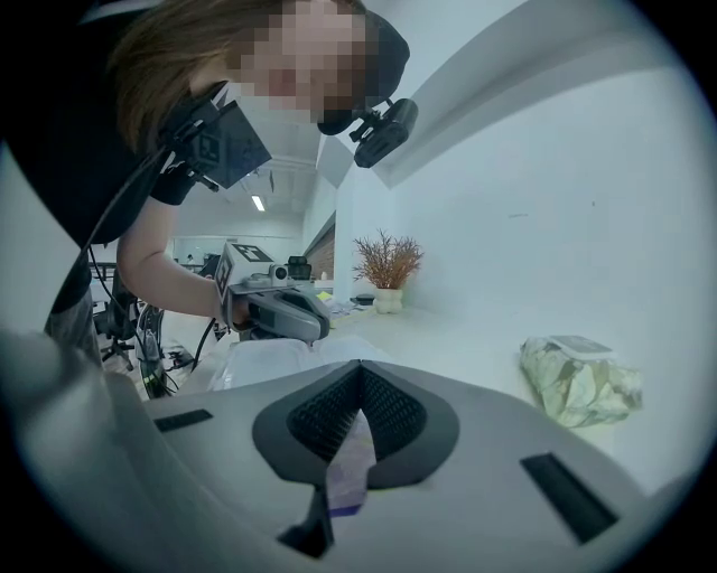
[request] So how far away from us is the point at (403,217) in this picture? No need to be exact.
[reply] 29 inches
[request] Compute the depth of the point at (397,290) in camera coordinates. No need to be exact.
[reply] 22 inches
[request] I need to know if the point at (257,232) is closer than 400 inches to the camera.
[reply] Yes
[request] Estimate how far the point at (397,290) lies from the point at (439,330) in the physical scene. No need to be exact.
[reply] 8 inches
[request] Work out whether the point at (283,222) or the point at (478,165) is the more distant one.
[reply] The point at (283,222)
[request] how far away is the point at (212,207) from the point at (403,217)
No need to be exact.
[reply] 237 inches
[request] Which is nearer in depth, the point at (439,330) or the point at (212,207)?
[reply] The point at (439,330)
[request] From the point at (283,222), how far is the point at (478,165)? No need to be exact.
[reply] 218 inches
